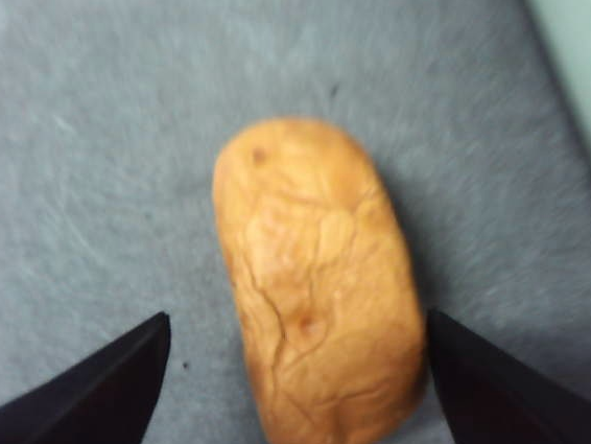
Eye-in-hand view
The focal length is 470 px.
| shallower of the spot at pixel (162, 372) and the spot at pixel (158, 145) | The spot at pixel (162, 372). |
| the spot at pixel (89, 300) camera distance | 161 millimetres. |
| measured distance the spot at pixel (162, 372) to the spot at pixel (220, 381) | 40 millimetres. |
